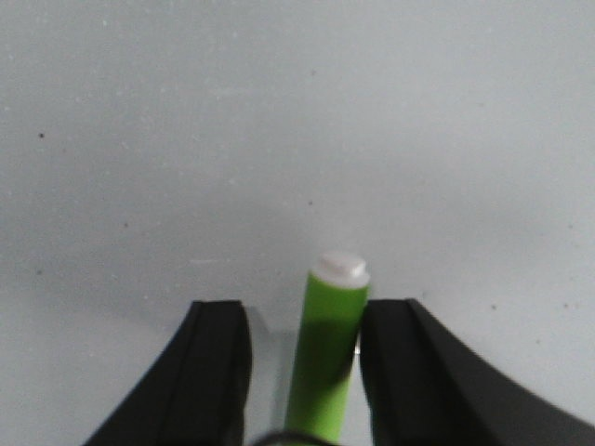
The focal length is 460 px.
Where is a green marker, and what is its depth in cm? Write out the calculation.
Position in the image: (339, 279)
Opposite edges: (299, 339), (353, 350)
Span in the image = √((353 − 299)² + (350 − 339)²) = 55 px
Actual span ≈ 1.3 cm
Distance from the camera = focal length × actual span ÷ span in the image = 460 × 1.3 ÷ 55 = 10.9 cm
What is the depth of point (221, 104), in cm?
11.1
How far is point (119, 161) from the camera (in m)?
0.113
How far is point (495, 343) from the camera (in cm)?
12.7
